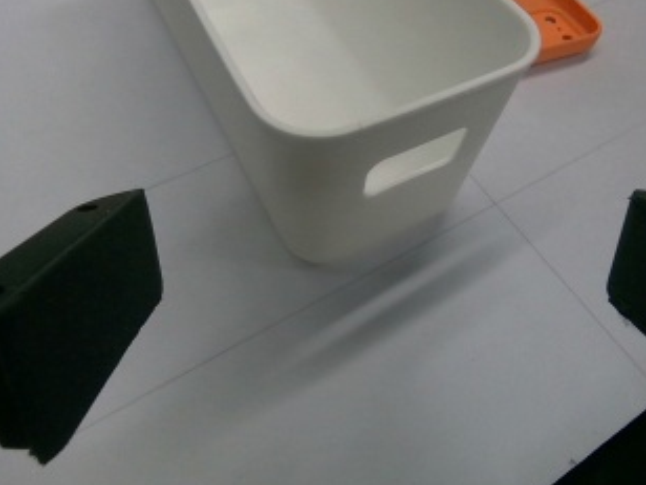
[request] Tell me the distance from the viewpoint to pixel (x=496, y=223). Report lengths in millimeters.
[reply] 216 millimeters
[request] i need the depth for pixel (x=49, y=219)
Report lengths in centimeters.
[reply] 21.8 centimeters
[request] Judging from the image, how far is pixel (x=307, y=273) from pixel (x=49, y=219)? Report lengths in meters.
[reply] 0.122 meters
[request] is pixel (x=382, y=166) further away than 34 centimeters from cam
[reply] no
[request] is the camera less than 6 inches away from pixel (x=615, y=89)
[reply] no
